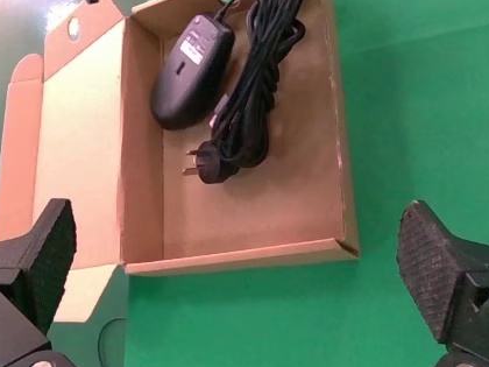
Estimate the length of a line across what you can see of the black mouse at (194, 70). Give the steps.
True size ≈ 10.1 cm
Opposite edges: (172, 130), (215, 15)
Size in the image = √((215 − 172)² + (130 − 15)²) = 123 px
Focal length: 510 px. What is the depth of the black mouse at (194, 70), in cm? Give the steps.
Depth = focal length × true size / size in the image = 510 × 10.1 / 123 = 41.9 cm
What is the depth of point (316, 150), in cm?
39.7
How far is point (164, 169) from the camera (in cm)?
45.6
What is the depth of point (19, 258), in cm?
12.5
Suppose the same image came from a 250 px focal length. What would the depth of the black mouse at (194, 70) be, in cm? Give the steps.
Depth = focal length × true size / size in the image = 250 × 10.1 / 123 = 20.5 cm
